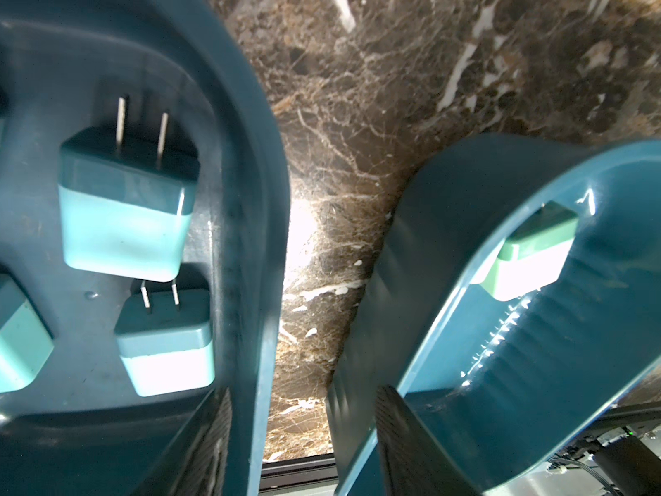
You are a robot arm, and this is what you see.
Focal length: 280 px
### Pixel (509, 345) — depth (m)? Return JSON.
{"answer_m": 0.233}

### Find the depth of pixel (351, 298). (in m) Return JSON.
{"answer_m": 0.180}

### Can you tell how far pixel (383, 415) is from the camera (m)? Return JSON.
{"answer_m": 0.090}

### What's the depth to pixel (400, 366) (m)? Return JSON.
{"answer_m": 0.118}

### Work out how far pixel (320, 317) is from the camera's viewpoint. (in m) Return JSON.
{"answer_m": 0.181}

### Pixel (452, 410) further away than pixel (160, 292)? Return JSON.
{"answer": true}

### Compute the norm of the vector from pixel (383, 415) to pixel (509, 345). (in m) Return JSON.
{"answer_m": 0.188}

